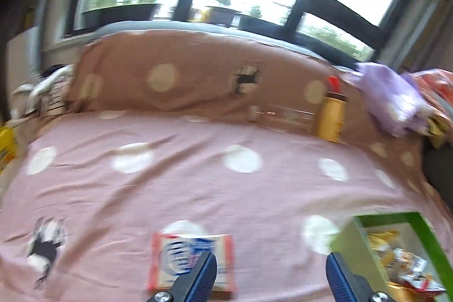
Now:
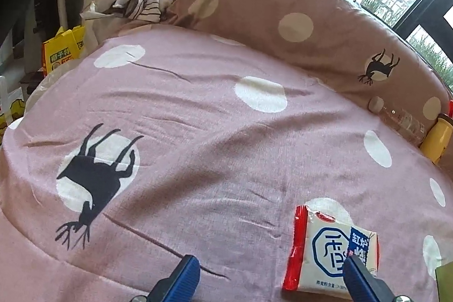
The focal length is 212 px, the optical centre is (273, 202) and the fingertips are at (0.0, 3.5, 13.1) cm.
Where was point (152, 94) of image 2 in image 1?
[64, 187]
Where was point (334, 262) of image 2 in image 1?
[177, 266]
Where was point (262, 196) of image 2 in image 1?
[132, 234]
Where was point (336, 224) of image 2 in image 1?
[181, 238]
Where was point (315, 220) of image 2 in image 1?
[165, 240]
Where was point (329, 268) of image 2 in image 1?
[173, 270]
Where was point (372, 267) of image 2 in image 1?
[221, 262]
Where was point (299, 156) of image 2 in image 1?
[158, 196]
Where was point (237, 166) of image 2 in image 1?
[115, 220]
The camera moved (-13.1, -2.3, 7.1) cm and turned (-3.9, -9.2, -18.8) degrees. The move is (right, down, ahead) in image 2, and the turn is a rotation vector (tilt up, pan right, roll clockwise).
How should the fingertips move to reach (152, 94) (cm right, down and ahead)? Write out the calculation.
In image 1: (64, 187)
Lens distortion: too large to triangulate
Depth by eye: about 16.6 cm
Right of the camera: about -12.1 cm
Down from the camera: about -10.8 cm
From the fingertips = (right, down, depth) - fingertips = (-12.1, -10.8, 16.6) - (0.0, 3.5, 13.1) = (-12.1, -14.3, 3.5) cm
Between the fingers? no
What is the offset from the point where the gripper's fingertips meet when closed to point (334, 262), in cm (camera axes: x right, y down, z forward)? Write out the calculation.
In image 1: (177, 266)
Lens distortion: too large to triangulate
Depth by eye: about 15.7 cm
Right of the camera: about 4.8 cm
Down from the camera: about 4.8 cm
From the fingertips = (right, down, depth) - fingertips = (4.8, 4.8, 15.7) - (0.0, 3.5, 13.1) = (4.8, 1.3, 2.6) cm
Between the fingers? no
